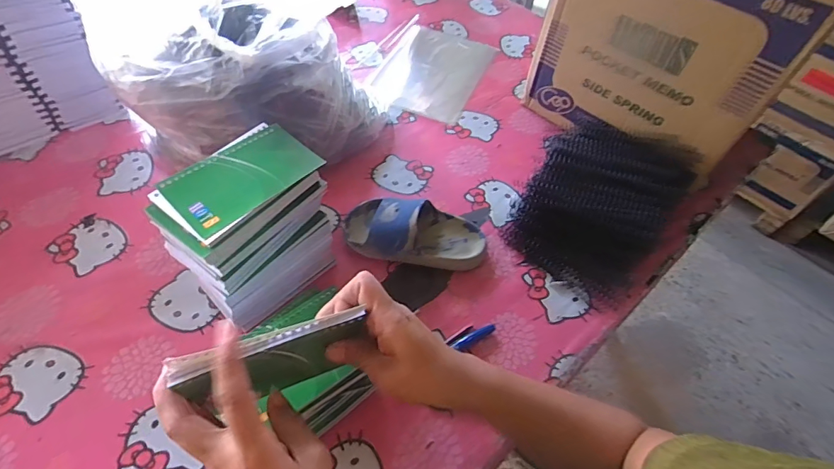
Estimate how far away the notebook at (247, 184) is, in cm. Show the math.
Edges: (173, 219), (293, 136)
True span across the view ≈ 13.5 cm
Apparent span = √((293 − 173)² + (219 − 136)²) = 146 px
Focal length ≈ 440 px
Depth = focal length × true span ÷ apparent span = 440 × 13.5 ÷ 146 = 40.7 cm
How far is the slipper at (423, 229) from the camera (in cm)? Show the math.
Edges: (343, 221), (487, 243)
True span across the view ≈ 17.9 cm
Apparent span = √((487 − 343)² + (243 − 221)²) = 146 px
Depth = focal length × true span ÷ apparent span = 440 × 17.9 ÷ 146 = 53.9 cm
